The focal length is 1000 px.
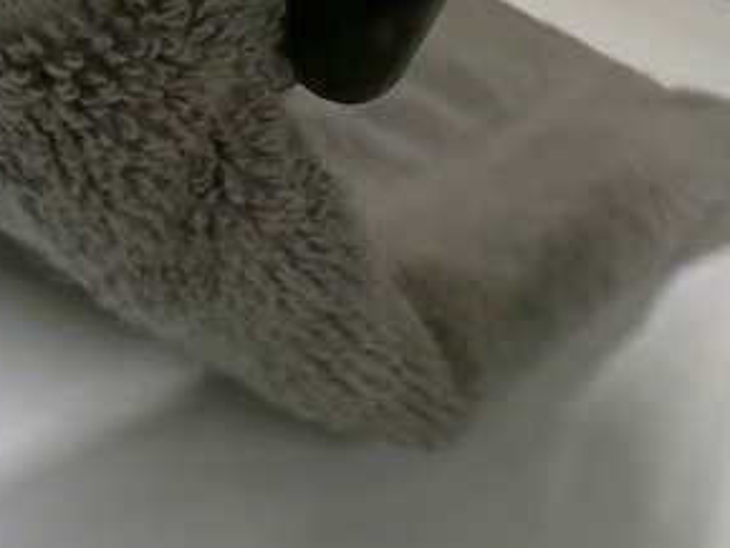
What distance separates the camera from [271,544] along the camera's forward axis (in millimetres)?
232

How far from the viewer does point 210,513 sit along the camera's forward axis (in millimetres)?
235

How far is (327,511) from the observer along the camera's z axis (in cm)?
24.3

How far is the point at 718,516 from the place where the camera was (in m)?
0.264
